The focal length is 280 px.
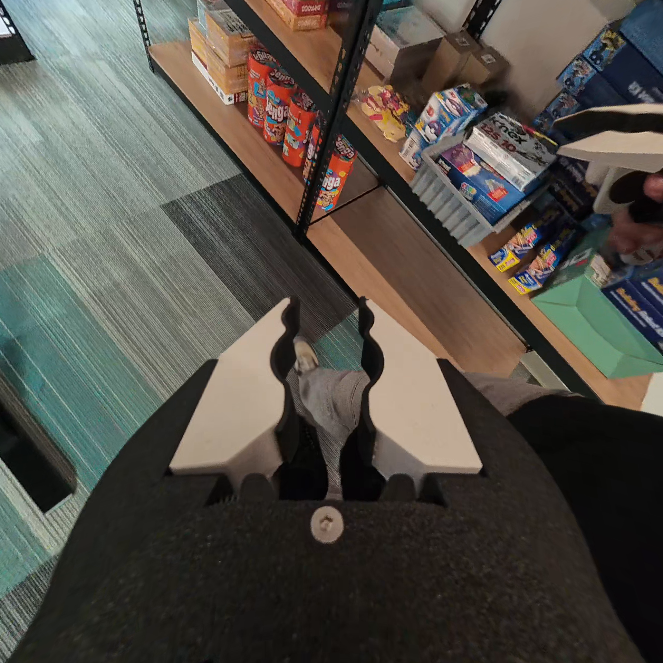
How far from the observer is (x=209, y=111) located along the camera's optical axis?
1.390m

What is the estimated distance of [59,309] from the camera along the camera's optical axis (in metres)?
1.029

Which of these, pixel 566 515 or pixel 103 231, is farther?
pixel 103 231

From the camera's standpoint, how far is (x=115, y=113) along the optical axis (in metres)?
1.339

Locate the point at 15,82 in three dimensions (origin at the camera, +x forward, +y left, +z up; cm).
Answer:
(123.8, 140.7, 110.9)

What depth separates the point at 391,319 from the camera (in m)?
0.116

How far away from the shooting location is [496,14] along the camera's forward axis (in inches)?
35.70

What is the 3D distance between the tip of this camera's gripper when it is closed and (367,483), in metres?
0.288

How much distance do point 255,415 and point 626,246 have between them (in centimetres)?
37.3

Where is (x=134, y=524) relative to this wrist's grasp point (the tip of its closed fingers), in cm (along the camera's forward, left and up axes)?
(-10.0, 3.8, -5.1)

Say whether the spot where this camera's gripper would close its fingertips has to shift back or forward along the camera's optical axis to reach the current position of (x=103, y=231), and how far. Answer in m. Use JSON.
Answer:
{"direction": "forward", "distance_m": 1.006}

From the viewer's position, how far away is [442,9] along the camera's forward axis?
3.251 feet

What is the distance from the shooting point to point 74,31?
4.618 feet

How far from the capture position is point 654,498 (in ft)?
0.586

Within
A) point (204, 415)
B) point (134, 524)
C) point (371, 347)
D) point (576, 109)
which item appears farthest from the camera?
point (576, 109)

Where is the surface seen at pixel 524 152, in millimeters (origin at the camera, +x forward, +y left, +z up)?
(745, -516, 481)

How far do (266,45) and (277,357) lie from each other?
1.210m

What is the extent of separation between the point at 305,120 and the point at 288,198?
1.067 feet

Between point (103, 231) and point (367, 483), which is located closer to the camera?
point (367, 483)

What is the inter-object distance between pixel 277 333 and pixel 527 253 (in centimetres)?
94.9

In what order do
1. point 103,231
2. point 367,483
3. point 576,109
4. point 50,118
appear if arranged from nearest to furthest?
point 367,483, point 576,109, point 103,231, point 50,118

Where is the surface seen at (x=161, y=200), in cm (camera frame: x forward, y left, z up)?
(127.5, 78.1, 59.9)

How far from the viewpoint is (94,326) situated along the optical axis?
1.046m

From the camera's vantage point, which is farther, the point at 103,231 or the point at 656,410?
the point at 656,410

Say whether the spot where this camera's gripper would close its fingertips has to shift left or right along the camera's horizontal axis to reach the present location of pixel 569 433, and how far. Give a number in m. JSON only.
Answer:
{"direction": "right", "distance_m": 0.208}

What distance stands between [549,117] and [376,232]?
0.784 metres

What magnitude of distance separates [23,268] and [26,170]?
452 mm
